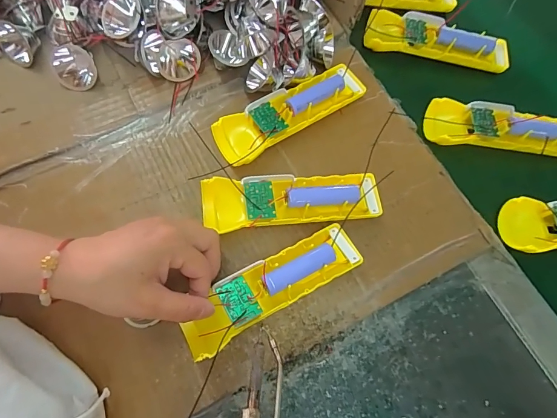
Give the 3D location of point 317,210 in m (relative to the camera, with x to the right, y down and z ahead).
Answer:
(0.034, 0.001, 0.325)

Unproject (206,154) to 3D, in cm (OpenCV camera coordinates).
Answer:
(-7.2, -5.4, 34.7)

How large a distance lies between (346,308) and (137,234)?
0.184 meters

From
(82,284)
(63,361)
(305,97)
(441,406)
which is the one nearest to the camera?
(82,284)

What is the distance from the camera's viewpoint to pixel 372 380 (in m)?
0.301

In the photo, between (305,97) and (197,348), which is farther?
(305,97)

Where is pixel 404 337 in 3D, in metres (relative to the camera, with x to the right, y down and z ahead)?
(0.106, 0.109, 0.314)

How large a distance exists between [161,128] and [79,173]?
89 millimetres

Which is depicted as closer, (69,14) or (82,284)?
(82,284)

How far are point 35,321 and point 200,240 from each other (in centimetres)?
14.9

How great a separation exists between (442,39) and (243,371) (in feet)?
1.273

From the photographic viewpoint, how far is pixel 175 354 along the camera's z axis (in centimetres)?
28.8

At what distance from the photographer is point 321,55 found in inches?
14.63

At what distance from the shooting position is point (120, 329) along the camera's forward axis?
285 mm

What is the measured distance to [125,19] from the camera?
331mm

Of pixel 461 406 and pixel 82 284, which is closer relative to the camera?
pixel 82 284

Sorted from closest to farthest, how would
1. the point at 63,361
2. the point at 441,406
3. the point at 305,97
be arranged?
the point at 63,361
the point at 441,406
the point at 305,97

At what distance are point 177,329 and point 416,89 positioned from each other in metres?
0.384

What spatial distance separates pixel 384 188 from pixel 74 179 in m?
0.295

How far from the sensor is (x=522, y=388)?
301 mm

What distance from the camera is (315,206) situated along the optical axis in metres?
0.324

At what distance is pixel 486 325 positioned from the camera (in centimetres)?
32.0

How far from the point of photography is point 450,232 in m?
0.338
